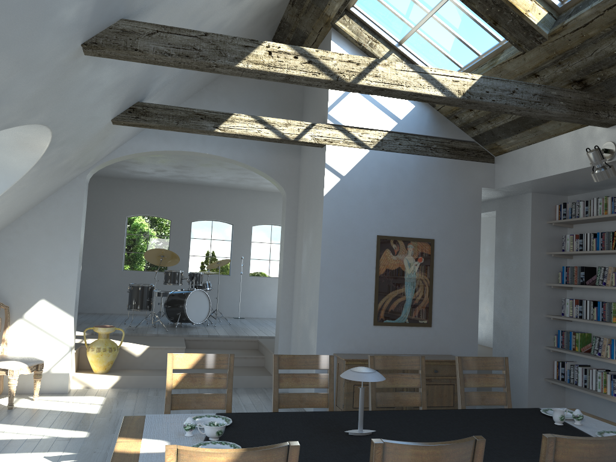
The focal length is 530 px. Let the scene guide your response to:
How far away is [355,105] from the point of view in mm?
6274

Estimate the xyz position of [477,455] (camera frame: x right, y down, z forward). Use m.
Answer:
(0.66, 0.87, 2.07)

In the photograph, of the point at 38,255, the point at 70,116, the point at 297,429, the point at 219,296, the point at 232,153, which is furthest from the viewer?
the point at 219,296

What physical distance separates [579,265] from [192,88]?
5.34 m

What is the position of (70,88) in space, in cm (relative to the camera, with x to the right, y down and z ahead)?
(-187, -112, 420)

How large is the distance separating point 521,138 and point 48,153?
5010 millimetres

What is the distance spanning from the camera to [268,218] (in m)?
12.5

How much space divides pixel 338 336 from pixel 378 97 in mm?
2851

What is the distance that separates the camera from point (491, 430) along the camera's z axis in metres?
3.13

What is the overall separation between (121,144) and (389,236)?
354cm

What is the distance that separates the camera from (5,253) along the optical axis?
6395 mm

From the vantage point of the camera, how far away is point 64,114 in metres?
4.59

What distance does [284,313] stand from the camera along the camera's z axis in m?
7.20

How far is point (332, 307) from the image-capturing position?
606 centimetres

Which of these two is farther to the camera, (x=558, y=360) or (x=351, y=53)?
(x=558, y=360)

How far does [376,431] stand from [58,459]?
112 inches

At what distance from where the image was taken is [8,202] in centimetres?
566

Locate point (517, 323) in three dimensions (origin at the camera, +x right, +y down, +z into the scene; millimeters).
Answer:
(2712, 1202, 6901)

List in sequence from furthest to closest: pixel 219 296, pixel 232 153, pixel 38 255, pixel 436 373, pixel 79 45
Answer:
pixel 219 296, pixel 232 153, pixel 38 255, pixel 436 373, pixel 79 45

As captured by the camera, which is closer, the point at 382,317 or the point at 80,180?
the point at 382,317

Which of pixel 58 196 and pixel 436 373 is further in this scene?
pixel 58 196

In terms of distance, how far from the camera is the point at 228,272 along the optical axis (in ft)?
40.2

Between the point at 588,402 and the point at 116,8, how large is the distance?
6.47 meters
